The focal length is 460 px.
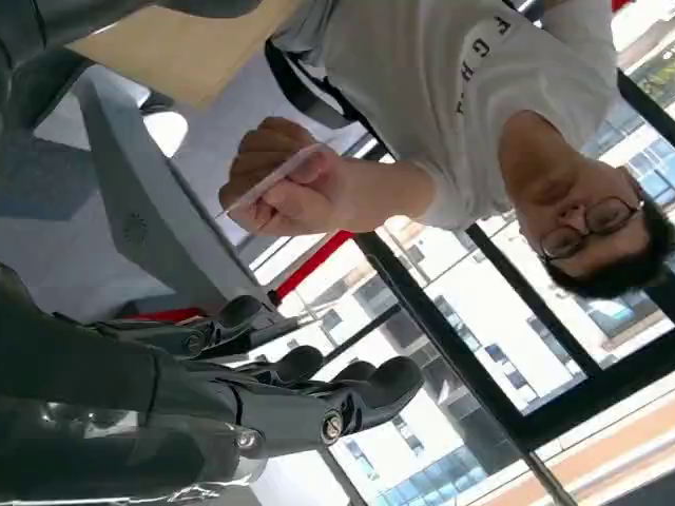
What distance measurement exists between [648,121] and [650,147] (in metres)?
0.164

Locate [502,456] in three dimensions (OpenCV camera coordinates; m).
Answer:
(1.222, 1.523, 3.478)

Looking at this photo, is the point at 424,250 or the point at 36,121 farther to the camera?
the point at 424,250

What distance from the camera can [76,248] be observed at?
2.121m

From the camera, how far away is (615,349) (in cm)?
310.2

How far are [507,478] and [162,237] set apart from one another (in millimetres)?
3295

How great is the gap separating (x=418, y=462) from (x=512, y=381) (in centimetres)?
101.1

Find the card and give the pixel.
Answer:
(274, 180)

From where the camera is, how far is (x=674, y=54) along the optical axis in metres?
3.037

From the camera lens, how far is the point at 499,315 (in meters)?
3.399

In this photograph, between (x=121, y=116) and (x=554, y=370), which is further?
(x=554, y=370)

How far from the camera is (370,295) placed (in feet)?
12.459

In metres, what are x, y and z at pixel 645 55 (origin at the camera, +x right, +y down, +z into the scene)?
(1.969, -1.270, 3.083)

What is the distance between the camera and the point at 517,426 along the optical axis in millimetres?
3261

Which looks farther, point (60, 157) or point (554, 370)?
point (554, 370)

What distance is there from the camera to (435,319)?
342.4 cm

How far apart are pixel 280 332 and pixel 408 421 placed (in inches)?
109.10

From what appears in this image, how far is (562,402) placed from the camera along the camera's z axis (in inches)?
124.48
